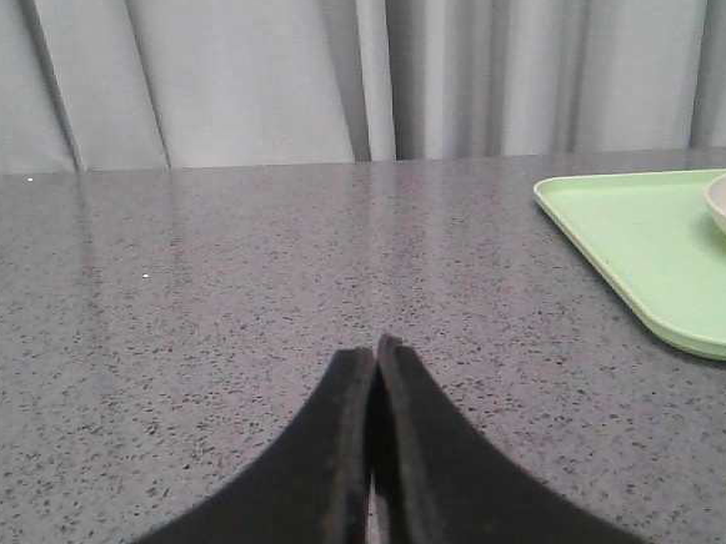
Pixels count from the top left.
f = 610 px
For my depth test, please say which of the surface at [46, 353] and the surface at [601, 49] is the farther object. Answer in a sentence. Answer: Of the surface at [46, 353] and the surface at [601, 49], the one sitting further away is the surface at [601, 49].
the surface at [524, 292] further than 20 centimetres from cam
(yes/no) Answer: yes
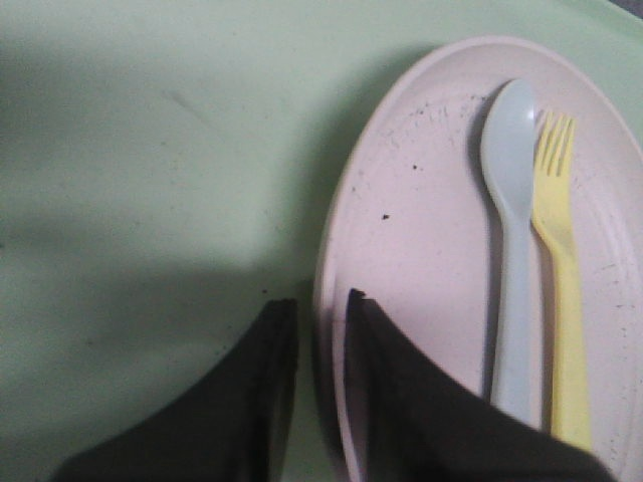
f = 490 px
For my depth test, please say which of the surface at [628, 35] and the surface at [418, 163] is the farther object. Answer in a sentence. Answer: Of the surface at [628, 35] and the surface at [418, 163], the one sitting further away is the surface at [628, 35].
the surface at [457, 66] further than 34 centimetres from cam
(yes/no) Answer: no
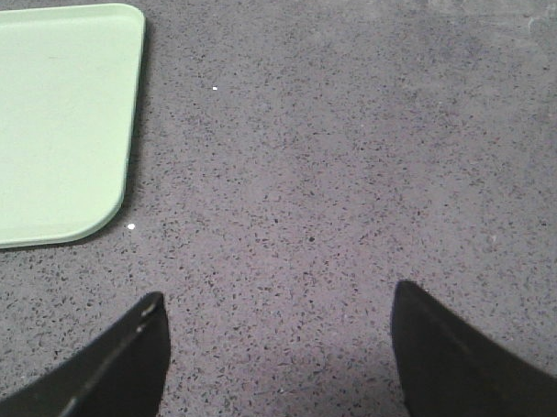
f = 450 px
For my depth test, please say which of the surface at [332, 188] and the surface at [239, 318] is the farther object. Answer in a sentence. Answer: Of the surface at [332, 188] and the surface at [239, 318], the one sitting further away is the surface at [332, 188].
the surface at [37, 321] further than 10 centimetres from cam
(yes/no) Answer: yes
